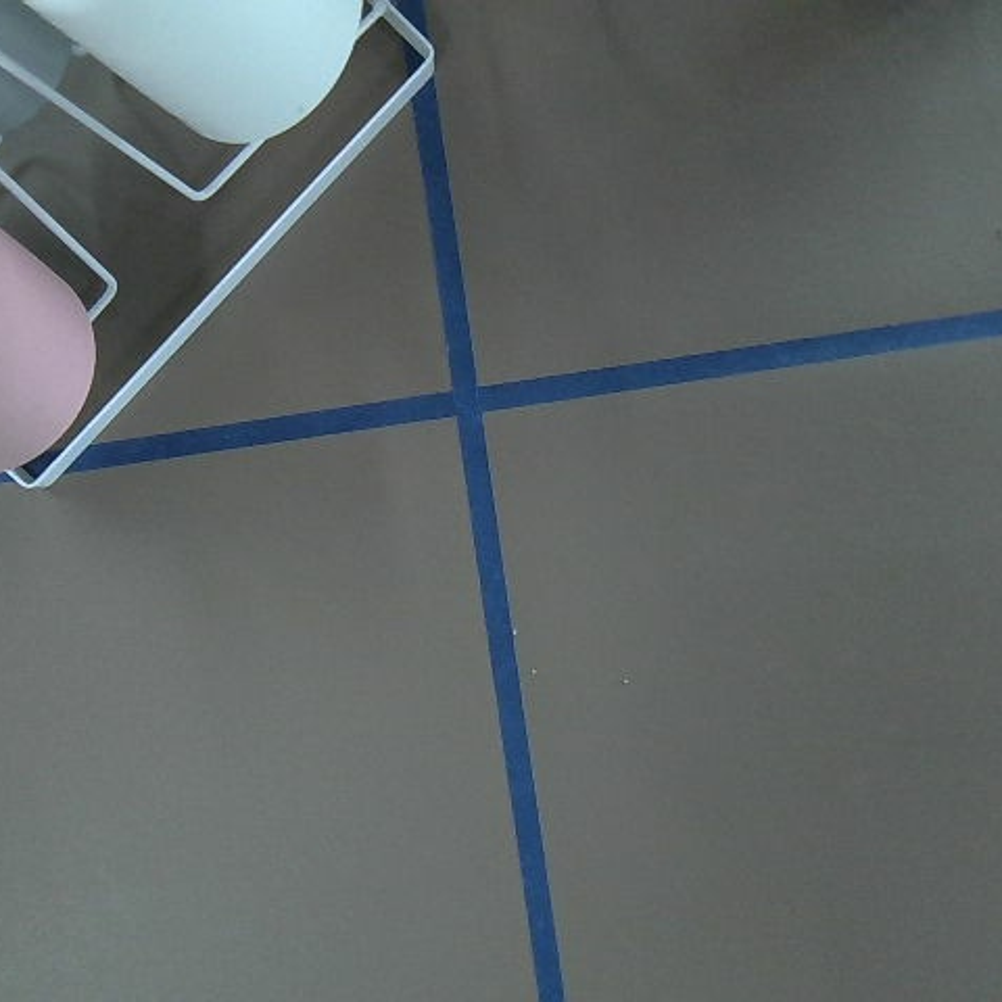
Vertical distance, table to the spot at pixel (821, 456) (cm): 0.0
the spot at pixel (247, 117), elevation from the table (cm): 9.2
